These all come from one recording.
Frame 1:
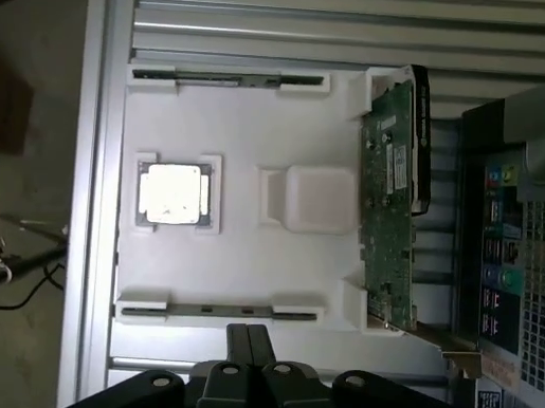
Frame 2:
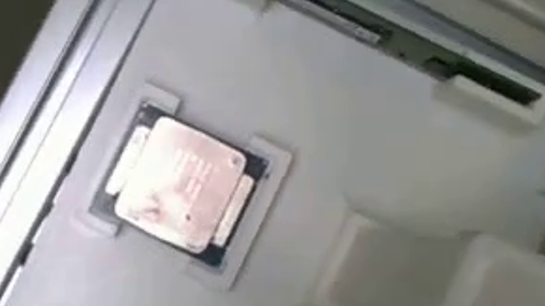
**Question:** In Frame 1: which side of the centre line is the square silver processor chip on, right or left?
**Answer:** Left.

